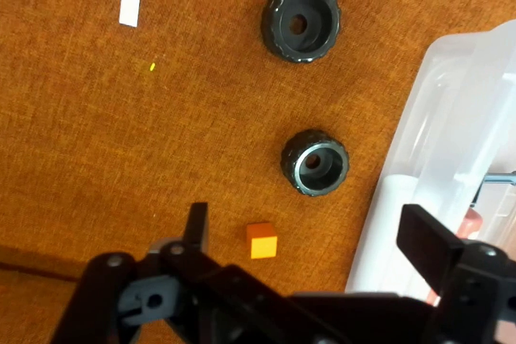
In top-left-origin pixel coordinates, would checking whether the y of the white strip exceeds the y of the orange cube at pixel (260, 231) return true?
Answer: no
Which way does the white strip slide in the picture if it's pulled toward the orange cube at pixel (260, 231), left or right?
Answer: right
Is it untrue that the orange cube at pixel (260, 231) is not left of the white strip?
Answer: no
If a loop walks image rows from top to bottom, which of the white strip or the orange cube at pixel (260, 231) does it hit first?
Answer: the white strip
